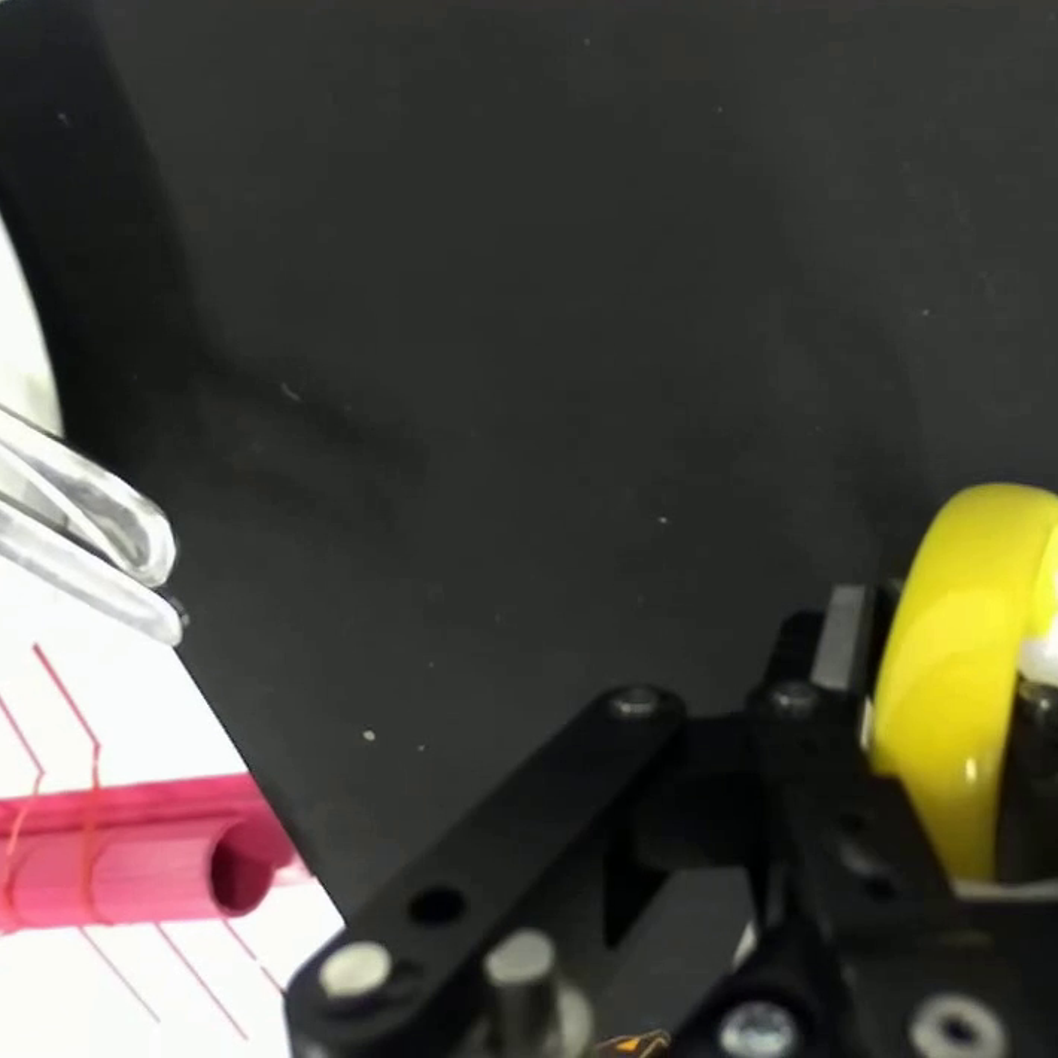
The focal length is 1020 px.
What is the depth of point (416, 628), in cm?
24.2
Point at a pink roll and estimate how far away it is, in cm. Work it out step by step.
Position in the image: (30, 887)
Opposite edges: (49, 793), (62, 928)
Size in the image = √((62 − 49)² + (928 − 793)²) = 136 px
Real size ≈ 4.2 cm
Depth = focal length × real size ÷ size in the image = 1020 × 4.2 ÷ 136 = 31.5 cm
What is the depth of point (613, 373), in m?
0.20
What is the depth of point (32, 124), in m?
0.20
